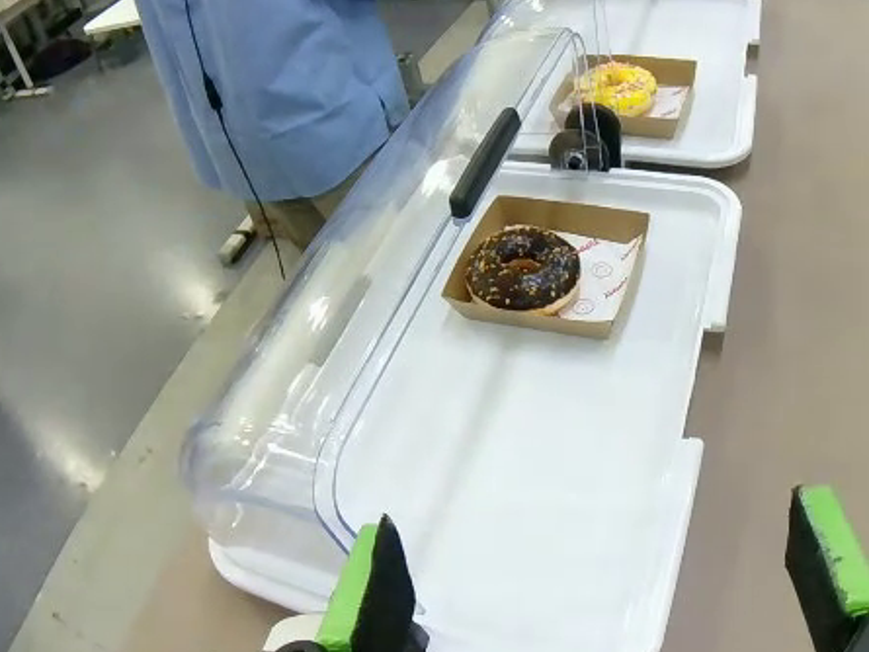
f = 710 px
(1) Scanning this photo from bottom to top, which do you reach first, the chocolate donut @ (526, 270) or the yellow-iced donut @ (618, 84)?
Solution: The chocolate donut.
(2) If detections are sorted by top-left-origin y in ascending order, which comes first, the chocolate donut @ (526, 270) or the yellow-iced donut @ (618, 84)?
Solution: The yellow-iced donut.
